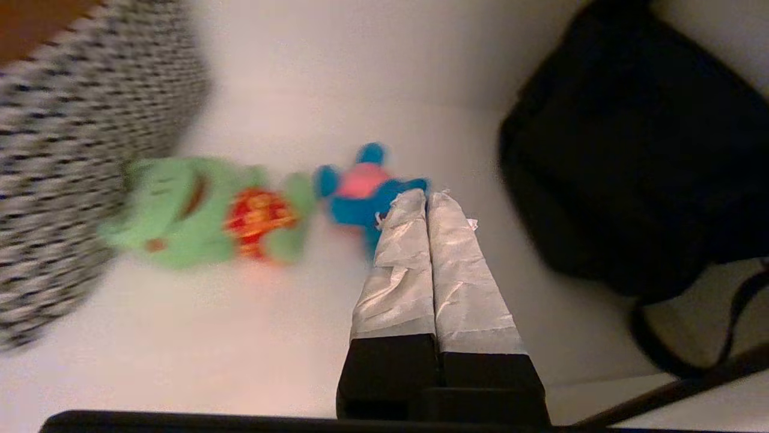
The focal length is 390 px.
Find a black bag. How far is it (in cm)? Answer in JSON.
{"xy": [634, 151], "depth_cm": 45.9}
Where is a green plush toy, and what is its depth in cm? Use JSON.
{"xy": [204, 215], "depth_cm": 36.4}
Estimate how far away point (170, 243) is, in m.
0.356
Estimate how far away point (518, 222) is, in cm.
54.0
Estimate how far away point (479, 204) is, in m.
0.549
